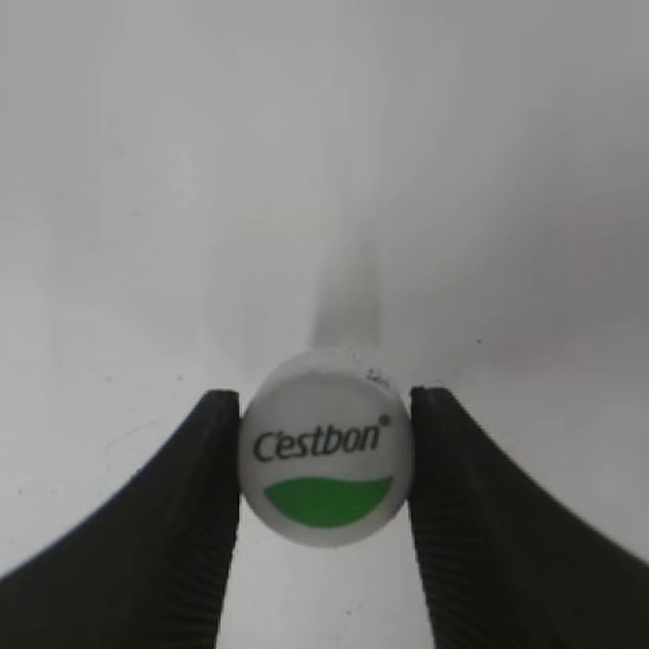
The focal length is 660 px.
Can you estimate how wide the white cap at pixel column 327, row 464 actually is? 1.1 inches
